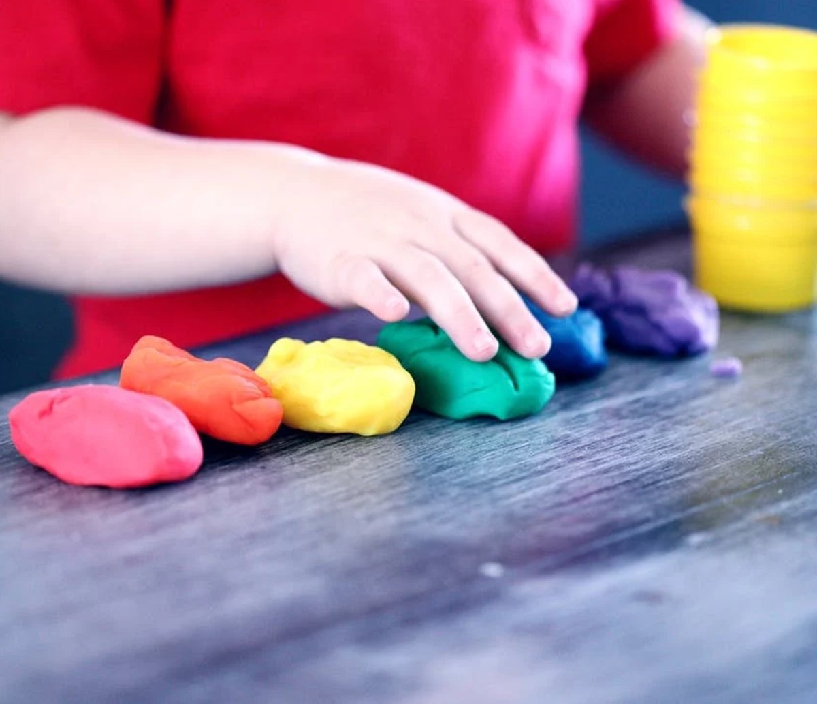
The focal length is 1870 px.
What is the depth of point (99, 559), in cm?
55.7
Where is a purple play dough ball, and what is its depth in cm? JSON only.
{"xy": [649, 311], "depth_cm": 72.4}
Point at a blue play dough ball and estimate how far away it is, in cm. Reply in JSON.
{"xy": [573, 343], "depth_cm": 68.2}
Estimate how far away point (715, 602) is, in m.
0.541
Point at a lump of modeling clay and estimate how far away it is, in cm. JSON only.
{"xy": [105, 437], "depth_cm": 60.1}
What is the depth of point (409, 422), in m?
0.654
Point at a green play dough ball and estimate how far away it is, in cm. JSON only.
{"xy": [466, 375], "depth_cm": 65.4}
